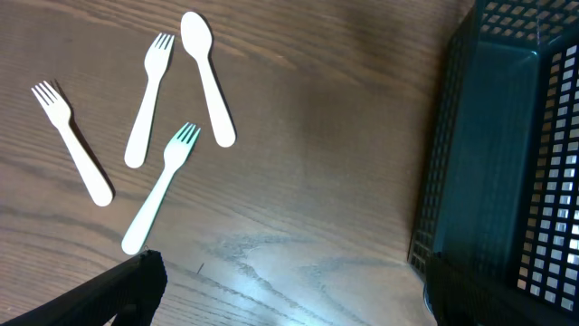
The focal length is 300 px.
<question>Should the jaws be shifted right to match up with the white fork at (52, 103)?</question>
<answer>No.</answer>
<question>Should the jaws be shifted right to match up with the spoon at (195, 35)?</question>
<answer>No.</answer>
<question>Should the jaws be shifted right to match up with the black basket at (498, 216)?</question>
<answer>Yes.</answer>
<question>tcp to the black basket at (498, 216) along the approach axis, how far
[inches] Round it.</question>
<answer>About 7 in.</answer>
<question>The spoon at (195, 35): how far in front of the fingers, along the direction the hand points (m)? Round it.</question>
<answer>About 0.30 m.</answer>
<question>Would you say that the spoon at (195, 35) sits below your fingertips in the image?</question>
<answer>No.</answer>
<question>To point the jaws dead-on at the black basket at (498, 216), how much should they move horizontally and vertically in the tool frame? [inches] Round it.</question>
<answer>Right by 9 in, down by 4 in.</answer>
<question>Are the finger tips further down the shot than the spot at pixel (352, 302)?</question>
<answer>No.</answer>
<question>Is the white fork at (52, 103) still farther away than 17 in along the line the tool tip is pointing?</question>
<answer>No.</answer>
